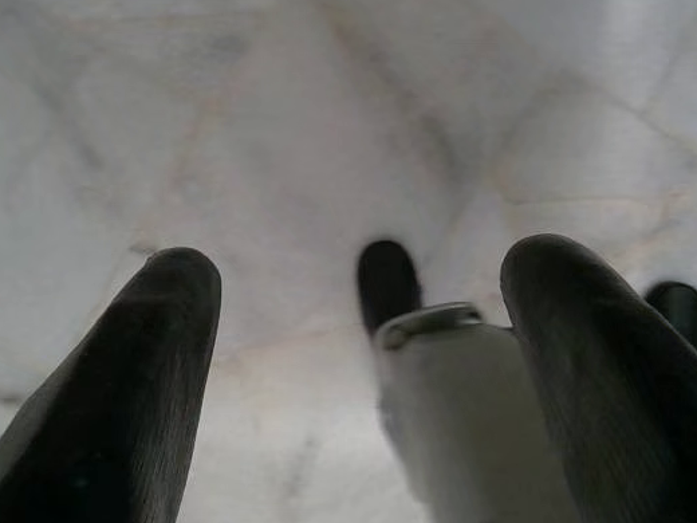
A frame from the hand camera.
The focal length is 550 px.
Input: Say whether the spot at (156, 177) is located less than 40 cm from the camera that shot this.
Output: no
Input: Say whether the spot at (442, 105) is located less than 40 cm from the camera that shot this.
Output: no
Input: Say whether the spot at (237, 247) is located less than 26 cm from the camera that shot this.
Output: no
Input: Say whether the spot at (397, 270) is located less than 110 cm from the camera that shot this.
Output: yes
